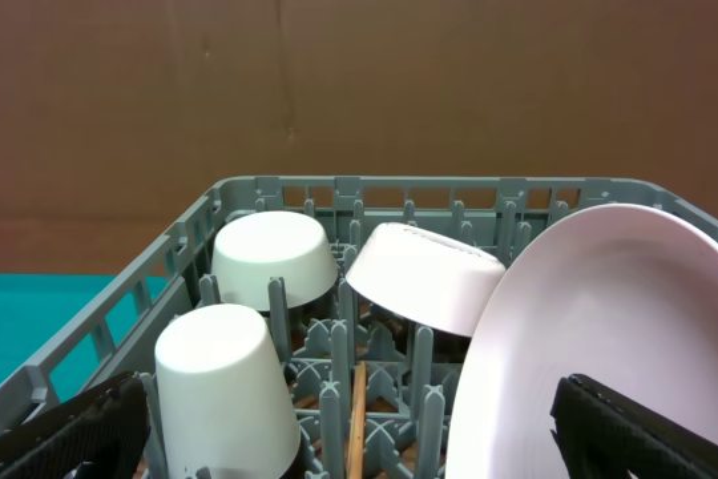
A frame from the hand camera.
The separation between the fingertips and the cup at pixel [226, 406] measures 138 millimetres.
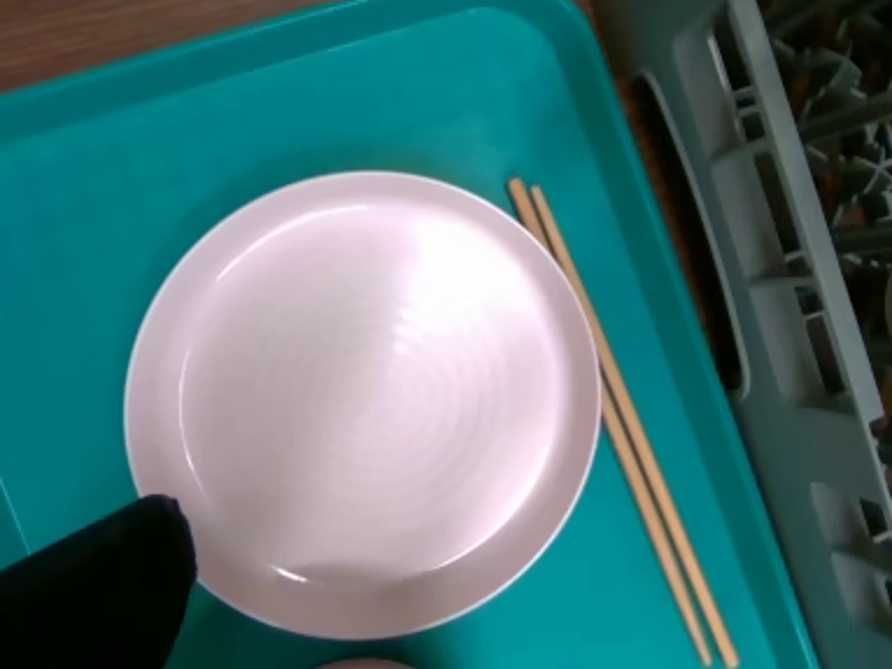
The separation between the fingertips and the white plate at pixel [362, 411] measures 238 millimetres.
